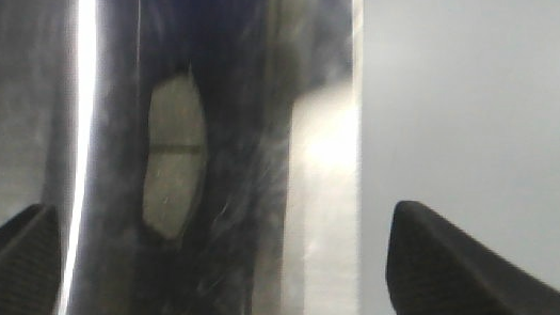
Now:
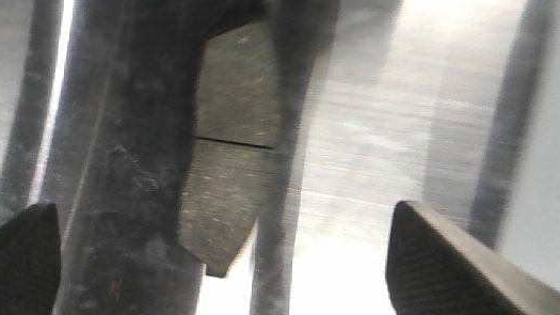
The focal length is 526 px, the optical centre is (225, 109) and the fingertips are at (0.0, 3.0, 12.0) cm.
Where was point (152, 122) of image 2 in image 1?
[124, 148]
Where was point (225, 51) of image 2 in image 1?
[164, 95]
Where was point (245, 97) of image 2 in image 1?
[178, 120]
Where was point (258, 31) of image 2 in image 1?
[183, 81]
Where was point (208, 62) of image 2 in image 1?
[154, 103]
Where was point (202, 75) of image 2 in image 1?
[151, 111]
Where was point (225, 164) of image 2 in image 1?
[169, 164]
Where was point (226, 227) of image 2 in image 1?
[173, 205]
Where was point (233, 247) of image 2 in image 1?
[179, 217]
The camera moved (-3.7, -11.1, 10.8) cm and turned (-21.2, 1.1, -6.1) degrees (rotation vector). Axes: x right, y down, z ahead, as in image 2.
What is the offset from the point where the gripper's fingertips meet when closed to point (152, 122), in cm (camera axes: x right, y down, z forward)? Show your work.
Same point in image 1: (124, 148)
Lens distortion: small
With the camera's turn undone = (124, 148) rotated by (21.2, -1.1, 6.1) degrees = (115, -64)
Disparity in y = -64 - 122 = -186 px
Pixels from centre = -64 - 109 = -173 px
Depth = (focal length * move down - pixels from centre * move ahead) / disparity = (526 * (-11.1) - (-173) * 10.8) / (-186) = (-5838.6 - (-1868.4)) / (-186) = -3970.2 / (-186) = 21.3 cm
Right of the camera = (x - centre x) * depth / focal length = (152 - 225) * 21.3 / 526 = -3.0 cm
Down from the camera = (y - centre y) * depth / focal length = (122 - 109) * 21.3 / 526 = 0.5 cm
From the fingertips = (right, down, depth) - fingertips = (-3.0, 0.5, 21.3) - (0.0, 3.0, 12.0) = (-3.0, -2.5, 9.3) cm
Would the fingertips close on that exact spot? no
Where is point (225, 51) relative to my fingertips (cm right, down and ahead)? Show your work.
Same point in image 1: (164, 95)
Lens distortion: small
With the camera's turn undone = (164, 95) rotated by (21.2, -1.1, 6.1) degrees = (161, -119)
Disparity in y = -119 - 51 = -170 px
Pixels from centre = -119 - 109 = -228 px
Depth = (focal length * move down - pixels from centre * move ahead) / disparity = (526 * (-11.1) - (-228) * 10.8) / (-170) = (-5838.6 - (-2462.4)) / (-170) = -3376.2 / (-170) = 19.9 cm
Right of the camera = (x - centre x) * depth / focal length = (225 - 225) * 19.9 / 526 = 0.0 cm
Down from the camera = (y - centre y) * depth / focal length = (51 - 109) * 19.9 / 526 = -2.2 cm
From the fingertips = (right, down, depth) - fingertips = (0.0, -2.2, 19.9) - (0.0, 3.0, 12.0) = (0.0, -5.2, 7.9) cm
Would the fingertips close on that exact spot? no
